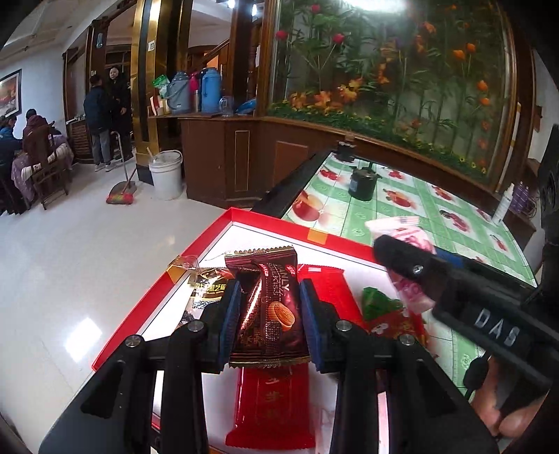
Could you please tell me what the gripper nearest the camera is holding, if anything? A shiny dark brown packet
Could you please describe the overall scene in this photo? The photo shows an indoor room with a pale, shiny floor, dark wooden furnishings and a large panel decorated with flowers and greenery. In the foreground, black gripper equipment is positioned over a red-rimmed white box of packaged items, beside a table with a green-and-white checked cover. A few people can be seen in the background on the left.
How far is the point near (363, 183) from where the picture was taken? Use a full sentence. From the viewpoint of this photo, the point near (363, 183) is 418 mm away.
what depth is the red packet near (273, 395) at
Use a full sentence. In camera coordinates, the red packet near (273, 395) has a depth of 126 mm.
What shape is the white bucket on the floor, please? The bucket is roughly cylindrical, with a round, open top.
